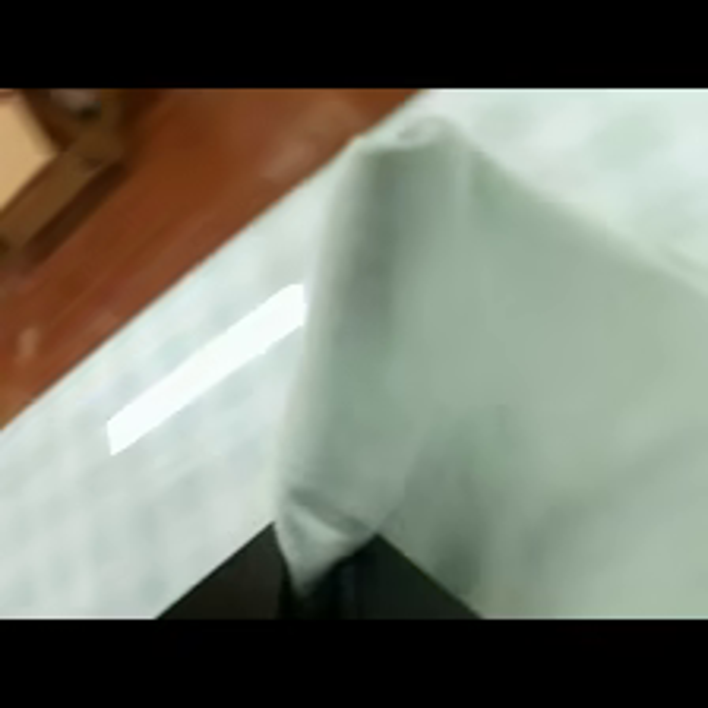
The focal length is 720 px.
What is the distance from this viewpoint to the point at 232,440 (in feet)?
2.31

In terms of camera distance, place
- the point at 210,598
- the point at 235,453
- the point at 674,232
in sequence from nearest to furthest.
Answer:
the point at 210,598, the point at 674,232, the point at 235,453

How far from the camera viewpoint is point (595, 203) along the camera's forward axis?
1.720 ft

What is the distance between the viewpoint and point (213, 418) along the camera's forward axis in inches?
28.63

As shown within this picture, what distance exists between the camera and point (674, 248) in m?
0.48

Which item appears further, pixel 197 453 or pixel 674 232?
pixel 197 453

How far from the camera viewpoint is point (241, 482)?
68.6 cm

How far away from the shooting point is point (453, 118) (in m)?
0.62

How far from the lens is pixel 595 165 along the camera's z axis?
530 millimetres

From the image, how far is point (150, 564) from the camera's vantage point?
0.74 metres

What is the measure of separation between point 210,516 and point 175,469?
0.07 metres

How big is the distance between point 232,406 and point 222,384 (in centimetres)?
2.9

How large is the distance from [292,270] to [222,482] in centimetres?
21.6

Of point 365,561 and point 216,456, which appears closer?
point 365,561

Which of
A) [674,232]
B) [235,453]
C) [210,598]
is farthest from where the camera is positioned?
[235,453]

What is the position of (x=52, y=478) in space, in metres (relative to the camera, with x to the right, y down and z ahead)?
(-0.309, 0.102, 0.877)

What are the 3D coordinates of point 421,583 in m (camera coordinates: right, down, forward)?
(0.023, 0.038, 0.145)

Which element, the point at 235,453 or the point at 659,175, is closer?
the point at 659,175

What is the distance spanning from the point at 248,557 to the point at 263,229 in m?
0.61

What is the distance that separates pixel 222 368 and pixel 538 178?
347 millimetres

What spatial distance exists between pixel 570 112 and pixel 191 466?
464 mm

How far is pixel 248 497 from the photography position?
2.218 feet

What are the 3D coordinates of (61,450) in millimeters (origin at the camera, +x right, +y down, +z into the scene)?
(-298, 68, 879)
